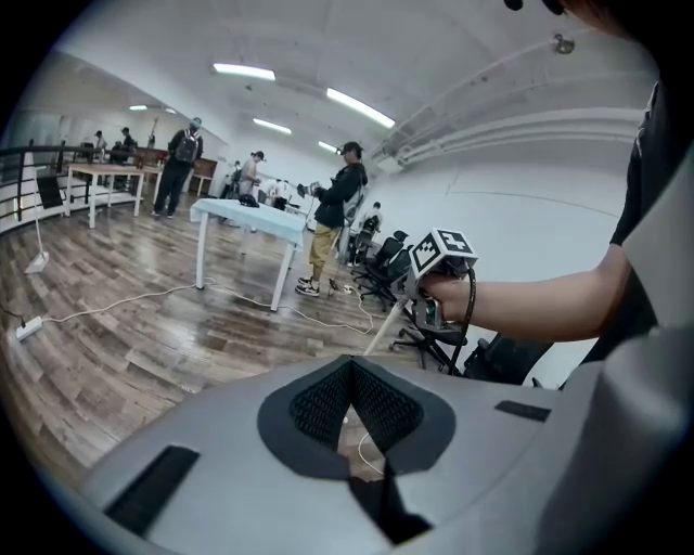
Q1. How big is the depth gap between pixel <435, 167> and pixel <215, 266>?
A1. 1.31m behind.

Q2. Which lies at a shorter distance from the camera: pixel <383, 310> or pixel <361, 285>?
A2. It looks like pixel <383, 310> is nearer.

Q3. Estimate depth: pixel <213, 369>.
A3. Roughly 0.68m from the viewpoint.

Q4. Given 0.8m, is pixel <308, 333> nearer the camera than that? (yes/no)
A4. No.

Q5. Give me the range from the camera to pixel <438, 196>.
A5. I'd estimate 2.63m.

